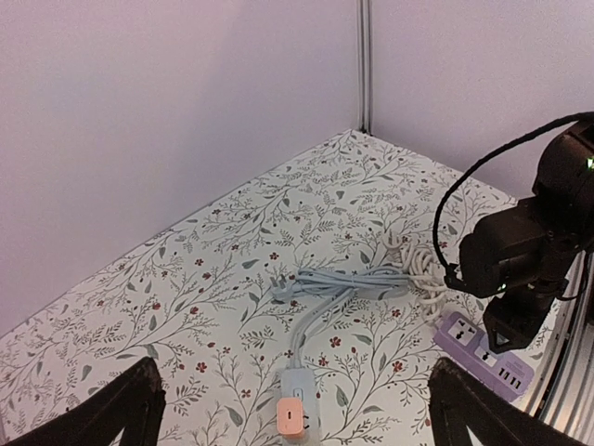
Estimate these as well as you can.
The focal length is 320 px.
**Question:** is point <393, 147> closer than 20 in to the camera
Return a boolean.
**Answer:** False

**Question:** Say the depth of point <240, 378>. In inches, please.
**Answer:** 16 in

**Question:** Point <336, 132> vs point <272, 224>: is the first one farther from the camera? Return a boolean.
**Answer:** True

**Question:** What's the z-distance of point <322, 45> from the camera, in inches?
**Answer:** 28 in

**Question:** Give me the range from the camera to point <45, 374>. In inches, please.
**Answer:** 15 in

